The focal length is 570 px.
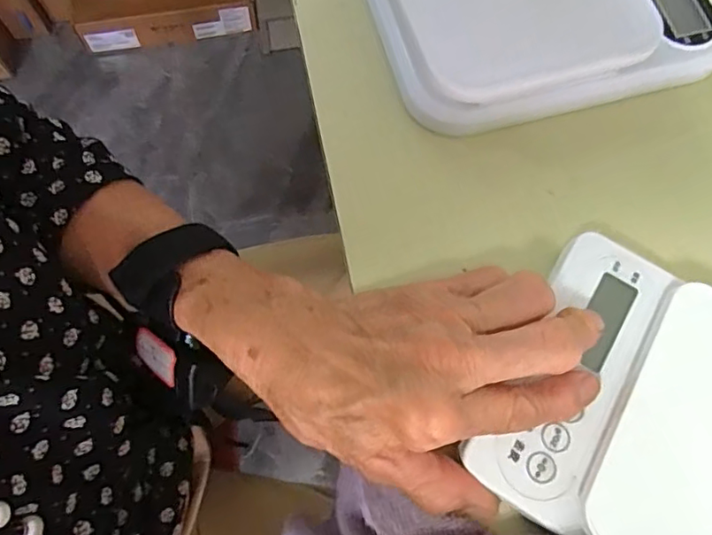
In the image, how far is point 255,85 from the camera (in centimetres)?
119.9

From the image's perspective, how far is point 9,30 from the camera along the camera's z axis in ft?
3.79

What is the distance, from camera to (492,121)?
12.57 inches

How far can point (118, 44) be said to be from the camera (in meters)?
1.20

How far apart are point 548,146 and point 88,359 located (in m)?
0.28

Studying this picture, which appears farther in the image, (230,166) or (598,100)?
(230,166)

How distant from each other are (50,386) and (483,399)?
0.19 metres

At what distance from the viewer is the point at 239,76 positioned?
3.957ft

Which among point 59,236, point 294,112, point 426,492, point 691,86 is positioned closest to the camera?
point 426,492

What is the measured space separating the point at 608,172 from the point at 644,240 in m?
0.04

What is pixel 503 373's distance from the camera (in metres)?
0.24

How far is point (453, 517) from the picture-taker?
261 millimetres

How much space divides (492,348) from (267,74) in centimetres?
108.9

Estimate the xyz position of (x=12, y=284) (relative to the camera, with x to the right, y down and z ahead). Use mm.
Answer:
(-154, 8, 249)

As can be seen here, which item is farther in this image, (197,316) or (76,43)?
(76,43)

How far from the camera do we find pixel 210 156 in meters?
1.18

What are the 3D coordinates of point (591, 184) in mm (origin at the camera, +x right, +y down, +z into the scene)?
(131, -47, 324)

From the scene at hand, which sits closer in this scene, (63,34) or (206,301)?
(206,301)

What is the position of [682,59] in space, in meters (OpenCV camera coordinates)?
(0.185, -0.118, 0.328)

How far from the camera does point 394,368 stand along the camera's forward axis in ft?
0.77

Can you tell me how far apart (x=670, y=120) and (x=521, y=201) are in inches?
4.04

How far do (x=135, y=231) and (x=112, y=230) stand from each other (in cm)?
1.2

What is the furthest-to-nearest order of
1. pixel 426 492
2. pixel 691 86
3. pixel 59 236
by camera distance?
pixel 691 86, pixel 59 236, pixel 426 492
